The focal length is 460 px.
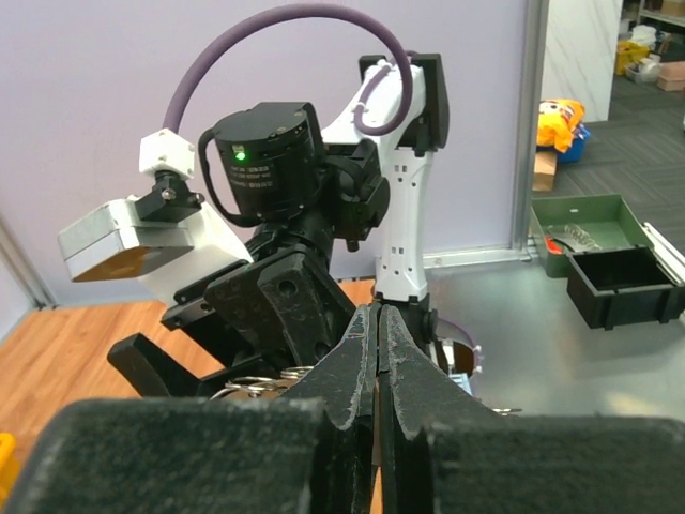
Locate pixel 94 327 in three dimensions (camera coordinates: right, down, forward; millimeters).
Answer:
(-470, 134, 919)

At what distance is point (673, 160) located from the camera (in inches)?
116.69

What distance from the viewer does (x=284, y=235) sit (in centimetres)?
29.2

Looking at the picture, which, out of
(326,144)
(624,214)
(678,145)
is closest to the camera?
(326,144)

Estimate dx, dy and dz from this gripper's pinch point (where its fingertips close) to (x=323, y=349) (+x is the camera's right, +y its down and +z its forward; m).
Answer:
(-0.020, 0.023, 0.061)

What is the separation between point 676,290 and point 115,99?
96.1cm

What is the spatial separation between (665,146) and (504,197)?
312.2cm

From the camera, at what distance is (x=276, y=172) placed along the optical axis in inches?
10.57

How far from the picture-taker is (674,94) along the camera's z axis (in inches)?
158.40

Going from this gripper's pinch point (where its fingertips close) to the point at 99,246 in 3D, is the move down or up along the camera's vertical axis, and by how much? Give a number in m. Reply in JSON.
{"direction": "up", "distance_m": 0.023}

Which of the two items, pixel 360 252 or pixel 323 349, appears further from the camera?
pixel 360 252

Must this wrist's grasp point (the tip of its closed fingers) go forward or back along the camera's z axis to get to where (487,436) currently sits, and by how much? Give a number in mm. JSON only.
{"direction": "back", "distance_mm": 117}

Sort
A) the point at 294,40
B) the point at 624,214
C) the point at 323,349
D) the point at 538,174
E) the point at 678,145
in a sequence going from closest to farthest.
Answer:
the point at 323,349 → the point at 294,40 → the point at 624,214 → the point at 538,174 → the point at 678,145

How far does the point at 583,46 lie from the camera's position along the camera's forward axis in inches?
136.49

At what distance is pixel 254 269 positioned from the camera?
216mm

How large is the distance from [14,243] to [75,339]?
256mm

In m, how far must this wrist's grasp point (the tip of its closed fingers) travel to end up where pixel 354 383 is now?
0.062

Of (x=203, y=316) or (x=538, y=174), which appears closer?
(x=203, y=316)

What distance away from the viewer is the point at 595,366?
65.3cm

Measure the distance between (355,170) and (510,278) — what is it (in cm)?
59.7

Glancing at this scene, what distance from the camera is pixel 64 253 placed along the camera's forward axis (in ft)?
0.688

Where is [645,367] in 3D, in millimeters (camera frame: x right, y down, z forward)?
(444, 162, 636)

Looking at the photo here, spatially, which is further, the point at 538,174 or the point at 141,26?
the point at 538,174

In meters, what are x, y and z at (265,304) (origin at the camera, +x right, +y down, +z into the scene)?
(-0.036, 0.023, 0.227)

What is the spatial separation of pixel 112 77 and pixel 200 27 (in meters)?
0.176

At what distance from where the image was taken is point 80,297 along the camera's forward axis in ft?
3.416

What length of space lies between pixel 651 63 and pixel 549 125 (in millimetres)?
2358
